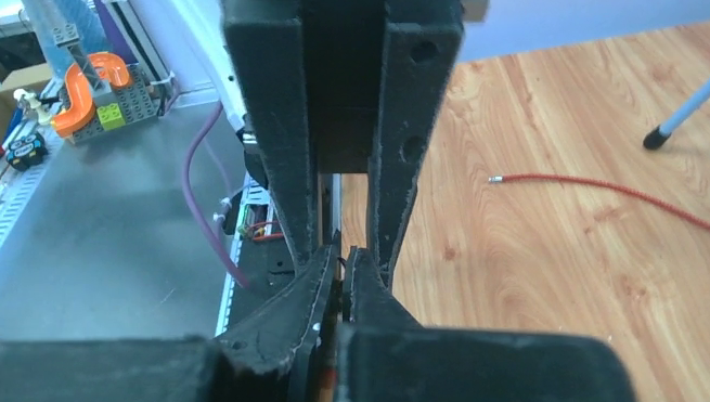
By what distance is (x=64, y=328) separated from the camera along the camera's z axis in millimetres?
508

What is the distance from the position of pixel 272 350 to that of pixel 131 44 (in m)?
0.78

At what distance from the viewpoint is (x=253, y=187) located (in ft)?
1.98

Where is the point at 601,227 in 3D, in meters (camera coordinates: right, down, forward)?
(0.251, 0.027, 0.472)

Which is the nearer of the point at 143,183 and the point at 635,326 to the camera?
the point at 635,326

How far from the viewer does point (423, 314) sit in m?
0.44

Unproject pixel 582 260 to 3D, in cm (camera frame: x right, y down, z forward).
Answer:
(22.2, 5.8, 45.1)

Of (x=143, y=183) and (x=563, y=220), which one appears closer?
(x=563, y=220)

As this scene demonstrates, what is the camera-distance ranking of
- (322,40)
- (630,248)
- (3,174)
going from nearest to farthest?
(322,40) < (630,248) < (3,174)

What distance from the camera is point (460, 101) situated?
2.119 feet

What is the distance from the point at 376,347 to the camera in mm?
33

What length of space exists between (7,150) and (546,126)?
84.6 cm

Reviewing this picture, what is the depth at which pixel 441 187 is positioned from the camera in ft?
1.80

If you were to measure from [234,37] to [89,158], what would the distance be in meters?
0.70

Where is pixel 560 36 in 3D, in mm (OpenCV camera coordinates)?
(324, -259, 727)

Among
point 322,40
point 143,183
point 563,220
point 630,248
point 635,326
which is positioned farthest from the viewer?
point 143,183

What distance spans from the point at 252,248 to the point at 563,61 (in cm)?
50.6

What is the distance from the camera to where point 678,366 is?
37.3 centimetres

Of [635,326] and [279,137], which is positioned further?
[635,326]

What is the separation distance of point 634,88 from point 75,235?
2.476ft

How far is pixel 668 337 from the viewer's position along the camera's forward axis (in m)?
0.39

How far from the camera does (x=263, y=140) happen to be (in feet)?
0.47

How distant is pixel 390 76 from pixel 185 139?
0.63 meters
